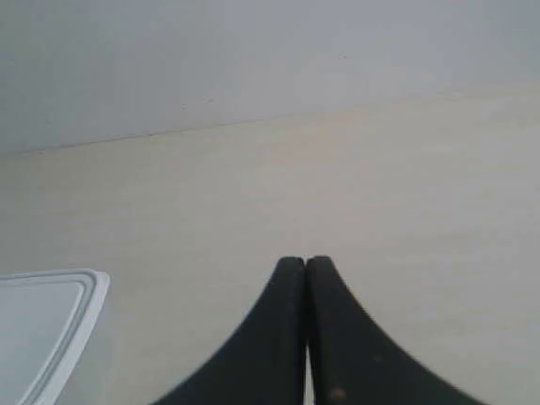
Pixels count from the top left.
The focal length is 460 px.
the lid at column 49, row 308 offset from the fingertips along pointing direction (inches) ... 6.6
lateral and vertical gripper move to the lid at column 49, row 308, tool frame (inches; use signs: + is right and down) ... -6.8, 5.3
